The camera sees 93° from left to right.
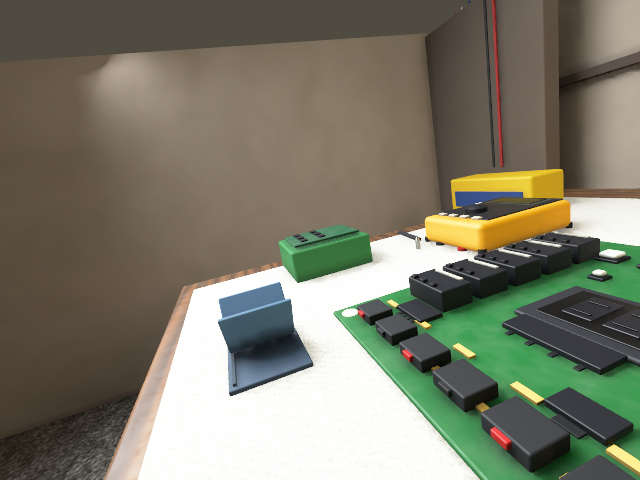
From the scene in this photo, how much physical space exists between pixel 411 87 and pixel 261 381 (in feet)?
6.834

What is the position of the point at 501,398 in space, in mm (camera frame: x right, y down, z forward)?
(219, 191, 364)

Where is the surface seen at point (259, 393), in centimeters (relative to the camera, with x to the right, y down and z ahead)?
(-9.3, 23.7, 46.5)

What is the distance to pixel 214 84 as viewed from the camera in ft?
5.409

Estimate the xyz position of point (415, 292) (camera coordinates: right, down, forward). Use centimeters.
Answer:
(20.7, 11.4, 65.2)

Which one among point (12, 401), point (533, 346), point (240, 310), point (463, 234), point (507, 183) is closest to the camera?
point (533, 346)

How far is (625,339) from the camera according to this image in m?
0.403

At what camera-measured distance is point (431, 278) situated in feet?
2.076

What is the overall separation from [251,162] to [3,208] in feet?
3.965

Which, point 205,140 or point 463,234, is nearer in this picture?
point 463,234

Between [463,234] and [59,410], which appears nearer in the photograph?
[463,234]

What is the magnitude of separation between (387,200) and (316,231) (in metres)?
1.150

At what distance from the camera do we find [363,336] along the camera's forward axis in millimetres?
549

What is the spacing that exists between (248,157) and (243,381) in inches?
58.54

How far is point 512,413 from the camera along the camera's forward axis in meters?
0.316

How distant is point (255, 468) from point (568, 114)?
204.8 cm

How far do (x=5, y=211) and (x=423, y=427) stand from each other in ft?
6.613

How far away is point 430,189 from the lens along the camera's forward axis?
2.170 metres

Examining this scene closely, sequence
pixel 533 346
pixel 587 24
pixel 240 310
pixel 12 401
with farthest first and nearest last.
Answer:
1. pixel 12 401
2. pixel 587 24
3. pixel 240 310
4. pixel 533 346

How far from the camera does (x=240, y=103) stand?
1703 mm

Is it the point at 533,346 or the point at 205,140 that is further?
the point at 205,140

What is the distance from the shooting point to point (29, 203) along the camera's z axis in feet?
4.871

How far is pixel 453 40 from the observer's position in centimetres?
177.0
